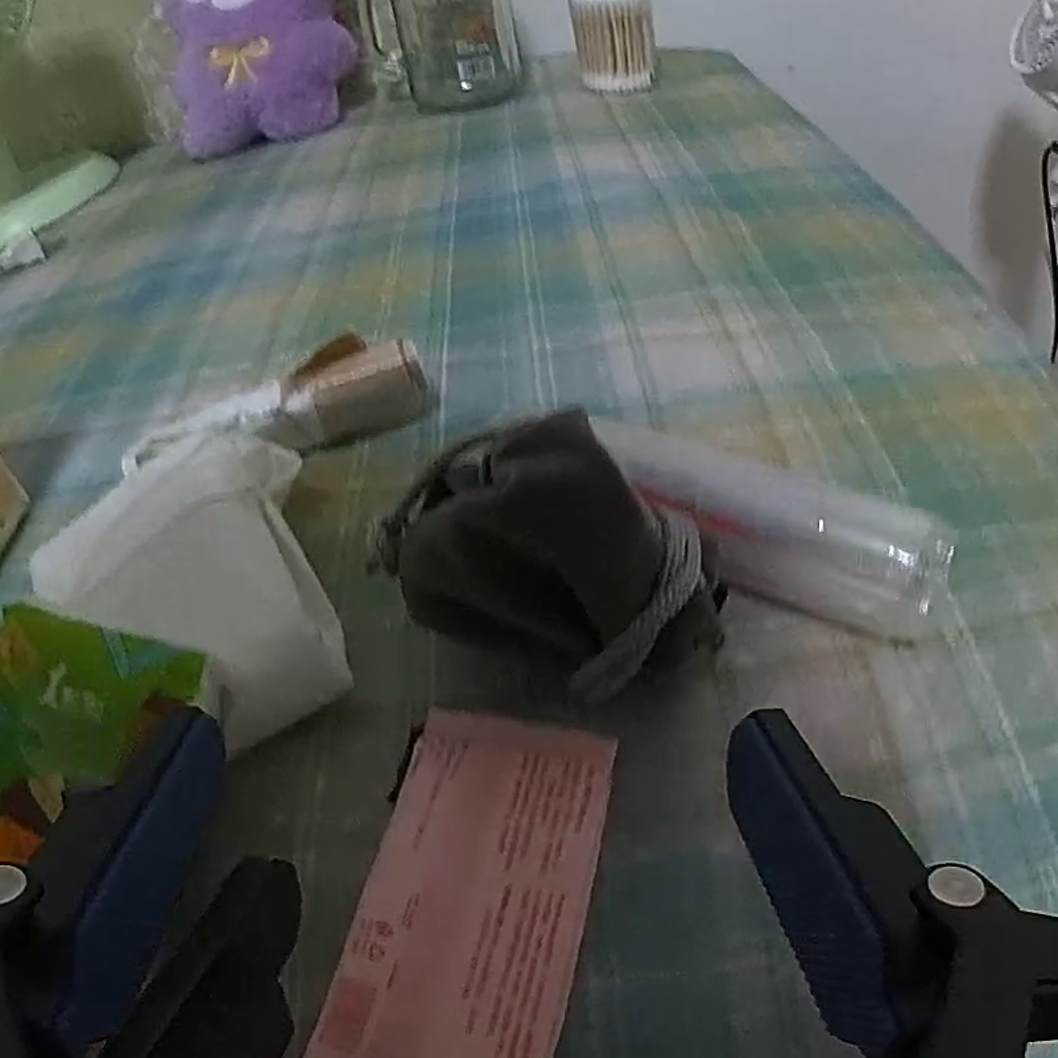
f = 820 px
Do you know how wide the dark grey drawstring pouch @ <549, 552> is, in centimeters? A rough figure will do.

Just about 6 centimeters.

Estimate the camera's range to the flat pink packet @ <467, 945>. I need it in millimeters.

It's roughly 125 millimeters from the lens.

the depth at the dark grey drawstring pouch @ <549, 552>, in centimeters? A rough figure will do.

Somewhere near 14 centimeters.

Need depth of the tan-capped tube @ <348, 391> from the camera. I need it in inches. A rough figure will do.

9 inches or so.

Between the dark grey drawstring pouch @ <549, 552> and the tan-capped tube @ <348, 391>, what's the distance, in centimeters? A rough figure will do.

Looks like 11 centimeters.

